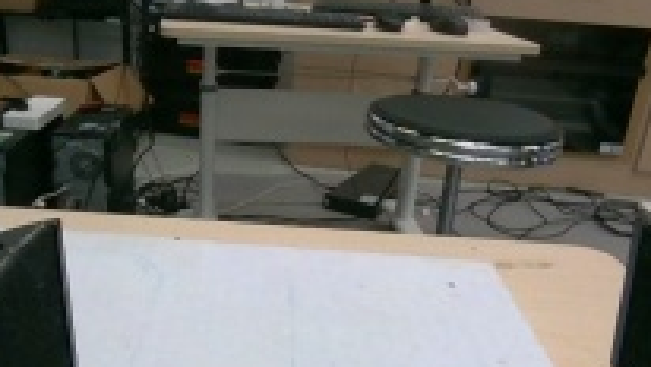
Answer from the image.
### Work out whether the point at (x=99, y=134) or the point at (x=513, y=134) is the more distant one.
point at (x=99, y=134)

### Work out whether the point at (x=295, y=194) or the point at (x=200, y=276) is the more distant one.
point at (x=295, y=194)

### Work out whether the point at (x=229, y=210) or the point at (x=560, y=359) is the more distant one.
point at (x=229, y=210)

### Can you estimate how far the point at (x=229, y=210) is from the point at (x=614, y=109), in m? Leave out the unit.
1.51

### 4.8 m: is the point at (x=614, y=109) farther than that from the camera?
no

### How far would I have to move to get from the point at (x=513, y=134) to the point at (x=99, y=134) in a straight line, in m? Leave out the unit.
1.06

